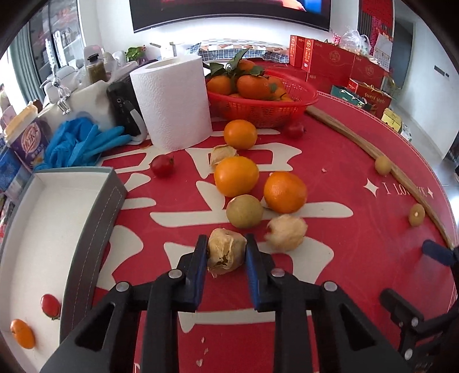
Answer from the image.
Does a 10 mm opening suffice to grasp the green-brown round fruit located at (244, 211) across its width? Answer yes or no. no
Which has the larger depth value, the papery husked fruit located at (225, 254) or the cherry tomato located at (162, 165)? The cherry tomato.
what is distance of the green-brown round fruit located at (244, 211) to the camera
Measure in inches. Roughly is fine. Looks like 5 in.
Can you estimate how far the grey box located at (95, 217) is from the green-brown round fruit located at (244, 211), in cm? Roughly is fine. Straight line: 12 cm.
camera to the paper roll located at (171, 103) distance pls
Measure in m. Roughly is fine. Looks like 0.15 m.
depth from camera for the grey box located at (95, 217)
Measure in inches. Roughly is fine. I'd say 4 in.
